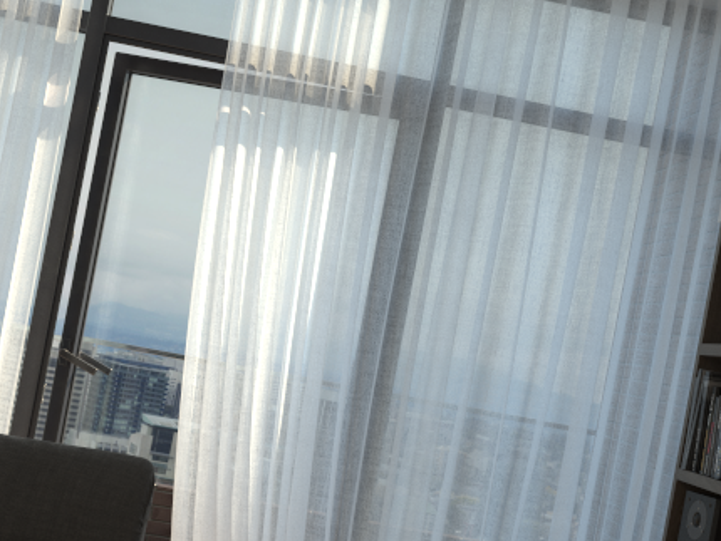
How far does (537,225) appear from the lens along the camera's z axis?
503 centimetres

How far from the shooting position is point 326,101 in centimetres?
487

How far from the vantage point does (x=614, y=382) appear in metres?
4.96

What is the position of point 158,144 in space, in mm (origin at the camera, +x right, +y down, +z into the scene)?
(-715, -443, 5305)

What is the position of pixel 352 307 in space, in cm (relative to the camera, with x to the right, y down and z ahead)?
(-2, 12, 483)

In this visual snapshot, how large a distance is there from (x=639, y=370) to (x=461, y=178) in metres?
0.90

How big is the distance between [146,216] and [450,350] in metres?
1.22

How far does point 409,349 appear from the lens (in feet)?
16.0

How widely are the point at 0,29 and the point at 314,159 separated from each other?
43.9 inches

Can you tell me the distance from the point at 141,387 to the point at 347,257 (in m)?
0.94

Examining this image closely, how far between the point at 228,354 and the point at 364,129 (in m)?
0.90

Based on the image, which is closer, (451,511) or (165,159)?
(451,511)

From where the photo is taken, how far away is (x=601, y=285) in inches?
193

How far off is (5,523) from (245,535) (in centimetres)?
153

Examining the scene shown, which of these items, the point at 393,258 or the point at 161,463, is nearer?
the point at 393,258

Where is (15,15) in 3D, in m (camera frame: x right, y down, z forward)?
(-1.10, -0.81, 4.83)

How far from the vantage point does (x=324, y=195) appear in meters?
4.95

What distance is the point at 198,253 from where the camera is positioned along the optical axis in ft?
15.7

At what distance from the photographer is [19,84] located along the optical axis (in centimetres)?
481

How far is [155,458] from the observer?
5.22m

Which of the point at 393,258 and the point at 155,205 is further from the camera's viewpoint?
the point at 155,205
